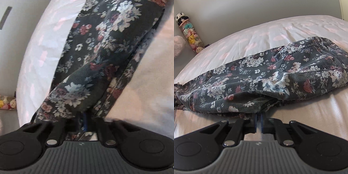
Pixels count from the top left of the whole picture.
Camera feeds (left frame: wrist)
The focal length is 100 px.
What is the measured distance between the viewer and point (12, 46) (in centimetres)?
120.2

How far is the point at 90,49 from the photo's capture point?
16.9 cm

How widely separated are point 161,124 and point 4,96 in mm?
2077

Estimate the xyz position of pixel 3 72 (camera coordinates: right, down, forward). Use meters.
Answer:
(-1.440, -0.273, 1.259)

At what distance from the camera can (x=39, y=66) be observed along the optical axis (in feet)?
1.13

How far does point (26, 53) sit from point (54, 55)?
0.65m

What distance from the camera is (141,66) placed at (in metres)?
0.11

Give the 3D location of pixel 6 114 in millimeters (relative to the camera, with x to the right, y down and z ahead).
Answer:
(-1442, 482, 1322)

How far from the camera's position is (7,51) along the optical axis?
3.864ft

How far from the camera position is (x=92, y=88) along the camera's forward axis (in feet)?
0.45

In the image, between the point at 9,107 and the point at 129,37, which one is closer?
the point at 129,37

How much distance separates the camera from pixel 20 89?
62.0 centimetres

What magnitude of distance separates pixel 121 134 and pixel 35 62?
0.45 metres

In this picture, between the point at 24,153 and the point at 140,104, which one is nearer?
the point at 24,153

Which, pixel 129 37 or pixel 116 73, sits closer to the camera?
pixel 129 37

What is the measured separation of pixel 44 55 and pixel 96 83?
11.42 inches

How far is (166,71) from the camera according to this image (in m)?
0.09
